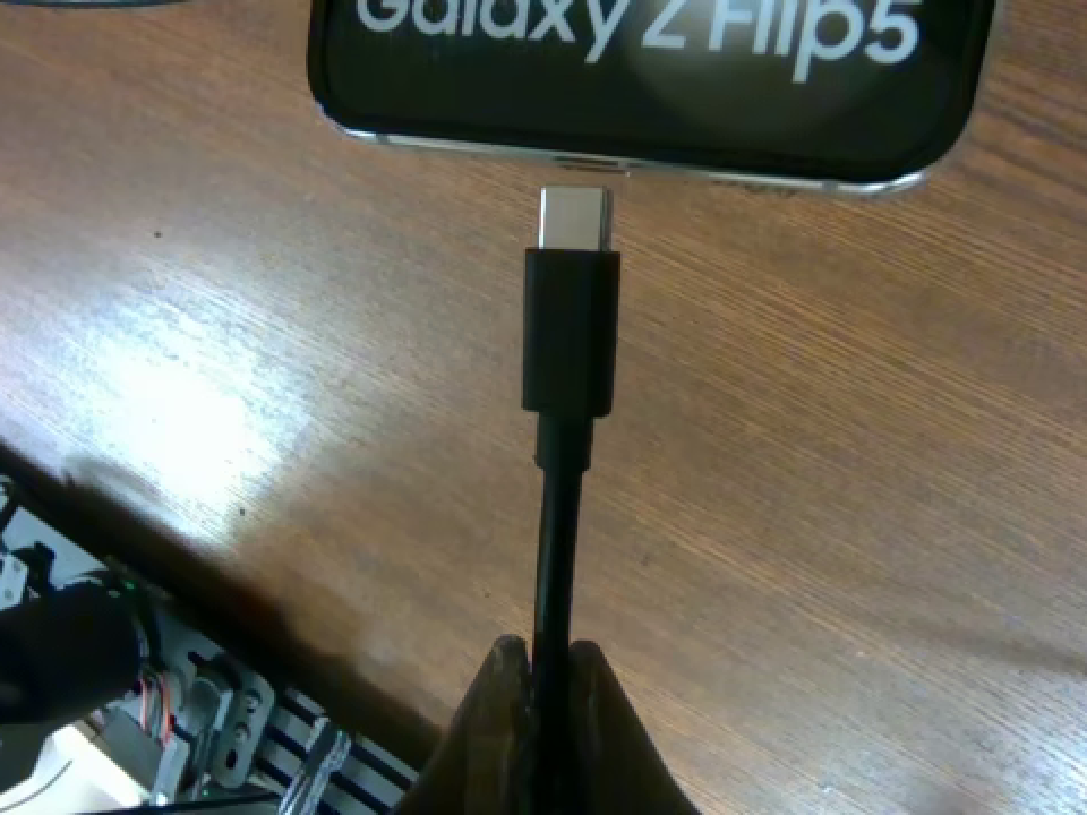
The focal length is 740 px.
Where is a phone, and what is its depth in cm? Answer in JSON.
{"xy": [762, 91], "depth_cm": 7.2}
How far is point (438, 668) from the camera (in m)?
0.353
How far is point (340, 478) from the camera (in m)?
0.359
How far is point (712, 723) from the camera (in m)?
0.312
